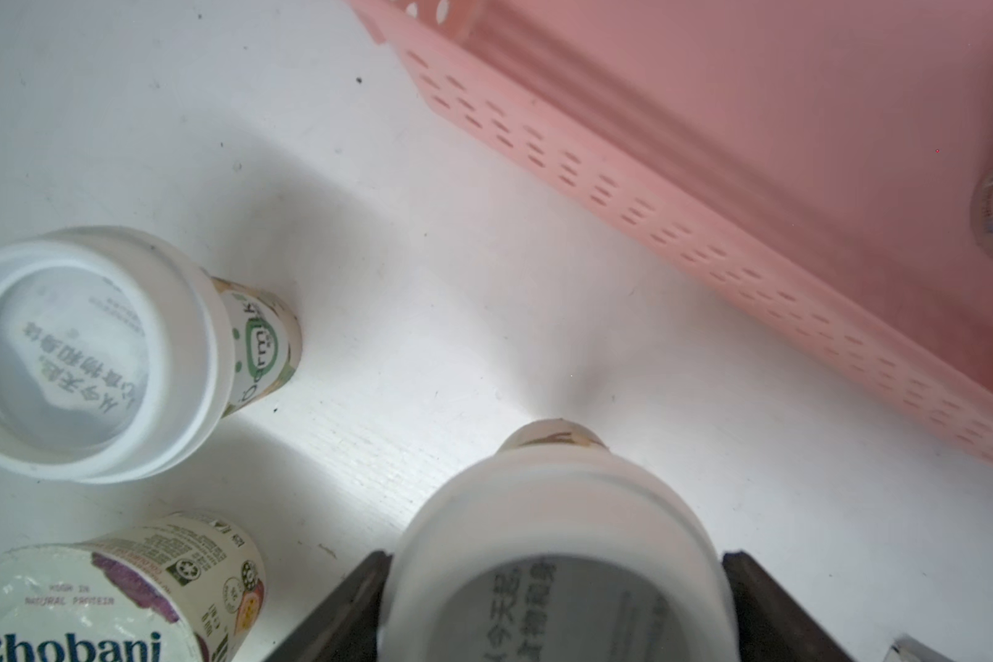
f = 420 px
On a centred gripper, which side is a bumper pad against the pink basket seen at (693, 97) least needed, left or right?
(A) right
(B) left
(B)
For a narrow frame that holds only half the photo, right or left, which half should go in so the Chobani cup seen at (113, 622) is excluded?
(A) left
(B) right
(B)
Facing the same way as the lens, would the Chobani cup seen at (113, 622) be off to your right or left?
(A) left
(B) right
(A)
